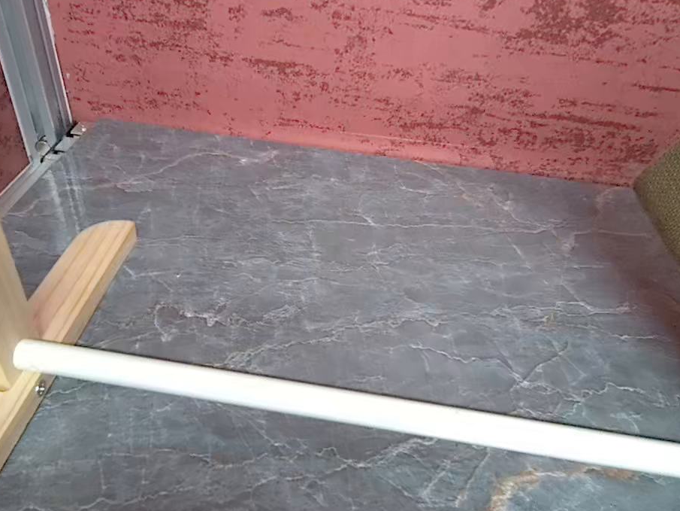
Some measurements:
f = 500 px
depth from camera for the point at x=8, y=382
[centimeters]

20.9

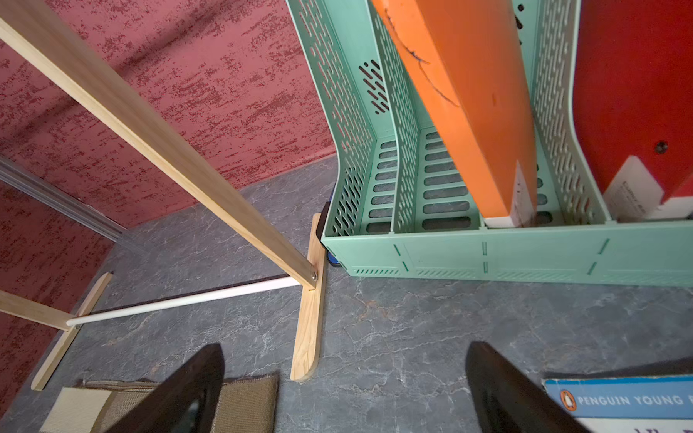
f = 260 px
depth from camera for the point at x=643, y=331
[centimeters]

21.8

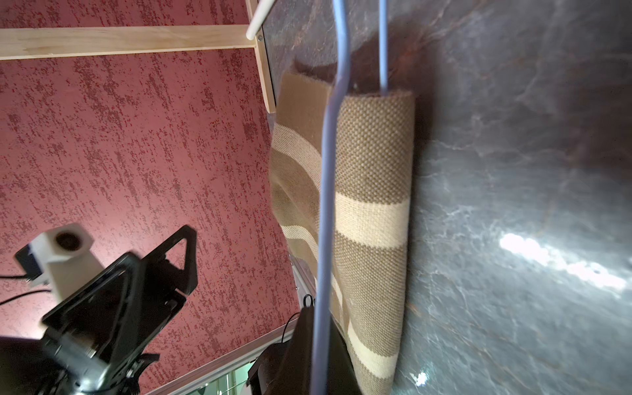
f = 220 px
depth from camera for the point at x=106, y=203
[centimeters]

46.1

